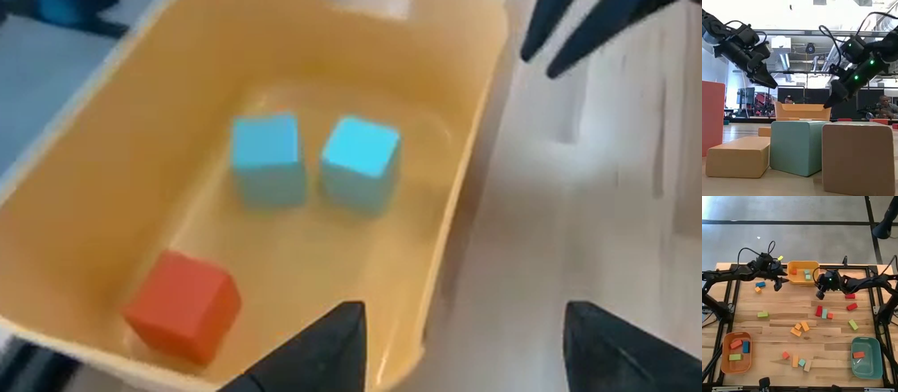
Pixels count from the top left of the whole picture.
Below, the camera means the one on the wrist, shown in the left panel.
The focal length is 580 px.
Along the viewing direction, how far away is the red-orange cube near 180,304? Approximately 22.0 centimetres.
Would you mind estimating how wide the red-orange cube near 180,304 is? Probably around 3.8 centimetres.
